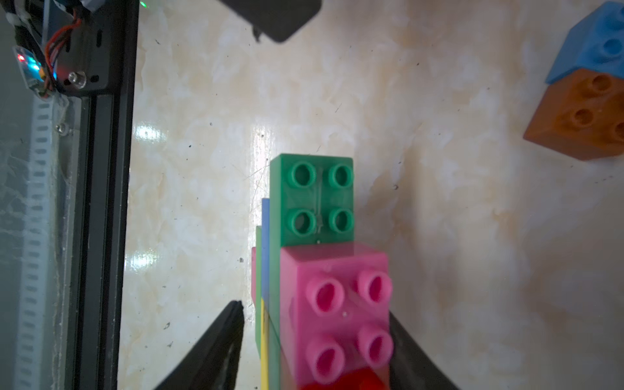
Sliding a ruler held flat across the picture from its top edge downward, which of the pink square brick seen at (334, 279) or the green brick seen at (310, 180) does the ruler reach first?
The green brick.
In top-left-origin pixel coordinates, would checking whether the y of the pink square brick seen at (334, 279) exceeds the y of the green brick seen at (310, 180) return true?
Yes.
